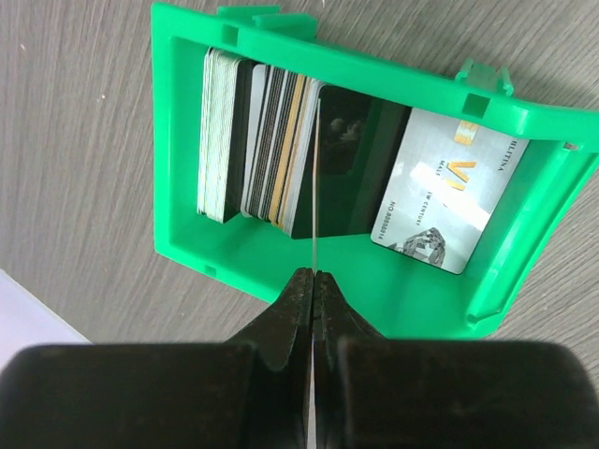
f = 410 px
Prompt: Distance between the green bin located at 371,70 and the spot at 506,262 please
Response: 0.107 metres

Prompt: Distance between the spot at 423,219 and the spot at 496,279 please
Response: 0.048 metres

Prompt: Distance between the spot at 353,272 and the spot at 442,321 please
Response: 0.051 metres

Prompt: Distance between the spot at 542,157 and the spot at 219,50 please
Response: 0.139 metres

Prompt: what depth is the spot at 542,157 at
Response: 0.157 metres

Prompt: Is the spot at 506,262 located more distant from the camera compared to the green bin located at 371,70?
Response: yes

